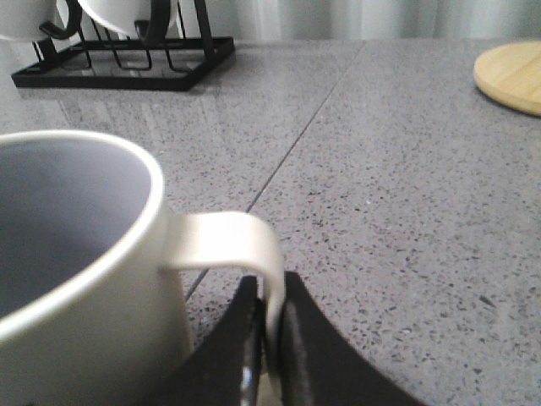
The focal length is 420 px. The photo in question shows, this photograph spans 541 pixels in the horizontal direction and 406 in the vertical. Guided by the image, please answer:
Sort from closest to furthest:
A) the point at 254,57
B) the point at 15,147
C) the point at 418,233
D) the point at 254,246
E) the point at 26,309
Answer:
the point at 26,309
the point at 254,246
the point at 15,147
the point at 418,233
the point at 254,57

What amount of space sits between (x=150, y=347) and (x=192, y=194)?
174mm

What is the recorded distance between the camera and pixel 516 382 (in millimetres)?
141

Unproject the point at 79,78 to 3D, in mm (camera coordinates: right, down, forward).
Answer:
(-200, -121, 444)

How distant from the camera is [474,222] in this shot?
0.687ft

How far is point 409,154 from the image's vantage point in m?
0.27

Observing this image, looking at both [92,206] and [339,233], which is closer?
[92,206]

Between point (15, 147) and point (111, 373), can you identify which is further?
point (15, 147)

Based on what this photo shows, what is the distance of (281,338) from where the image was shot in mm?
95

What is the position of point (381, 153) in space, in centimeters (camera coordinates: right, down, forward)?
(7.5, -2.6, 27.4)

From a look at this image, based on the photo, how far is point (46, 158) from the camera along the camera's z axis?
0.369ft

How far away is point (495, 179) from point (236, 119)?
0.637ft

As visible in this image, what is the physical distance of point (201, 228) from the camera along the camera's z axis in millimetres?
92

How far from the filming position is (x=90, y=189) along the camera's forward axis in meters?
0.12

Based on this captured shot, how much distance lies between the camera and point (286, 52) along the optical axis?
1.556 feet

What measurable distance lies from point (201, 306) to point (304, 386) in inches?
4.64

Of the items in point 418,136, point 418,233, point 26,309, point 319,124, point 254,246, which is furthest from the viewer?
point 319,124

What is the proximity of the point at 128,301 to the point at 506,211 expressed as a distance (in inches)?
7.94

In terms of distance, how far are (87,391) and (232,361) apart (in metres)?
0.03

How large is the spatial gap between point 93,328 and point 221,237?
0.03m

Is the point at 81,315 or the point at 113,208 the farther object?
the point at 113,208

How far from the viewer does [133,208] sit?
11.5 centimetres

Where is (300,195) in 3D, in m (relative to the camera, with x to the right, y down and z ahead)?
(0.019, 0.002, 0.244)
